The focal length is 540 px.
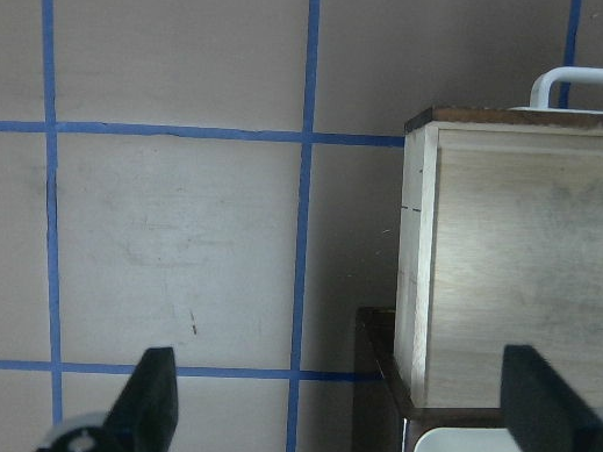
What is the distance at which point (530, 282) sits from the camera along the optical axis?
15.98 inches

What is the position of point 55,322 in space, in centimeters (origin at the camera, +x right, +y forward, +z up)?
(-23.9, 52.8, -9.4)

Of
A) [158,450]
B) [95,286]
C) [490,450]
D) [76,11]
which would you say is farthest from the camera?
[95,286]

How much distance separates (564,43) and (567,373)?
296 mm

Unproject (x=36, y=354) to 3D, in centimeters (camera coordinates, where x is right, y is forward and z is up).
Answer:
(-26.0, 53.3, -12.7)

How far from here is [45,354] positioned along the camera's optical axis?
0.533 meters

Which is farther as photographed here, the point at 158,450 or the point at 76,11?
the point at 76,11

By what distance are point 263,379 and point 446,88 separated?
0.331m

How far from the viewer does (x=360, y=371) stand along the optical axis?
50.0cm

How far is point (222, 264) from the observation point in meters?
0.523

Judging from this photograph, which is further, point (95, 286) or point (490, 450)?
point (95, 286)

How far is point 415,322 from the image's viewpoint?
1.189 feet

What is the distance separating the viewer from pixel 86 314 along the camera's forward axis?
527 millimetres

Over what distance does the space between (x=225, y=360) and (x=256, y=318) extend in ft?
0.172

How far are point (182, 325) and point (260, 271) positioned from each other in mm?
94

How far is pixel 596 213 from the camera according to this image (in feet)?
1.328

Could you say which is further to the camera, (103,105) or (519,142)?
(103,105)

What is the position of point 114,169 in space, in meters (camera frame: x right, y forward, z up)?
(-0.174, 0.506, 0.053)

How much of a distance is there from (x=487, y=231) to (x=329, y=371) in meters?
0.226

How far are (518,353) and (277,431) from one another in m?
0.459

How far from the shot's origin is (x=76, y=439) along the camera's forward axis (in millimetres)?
99

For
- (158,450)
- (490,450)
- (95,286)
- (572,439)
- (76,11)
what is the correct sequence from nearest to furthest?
(572,439) → (158,450) → (490,450) → (76,11) → (95,286)

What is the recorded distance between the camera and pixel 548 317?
0.408m
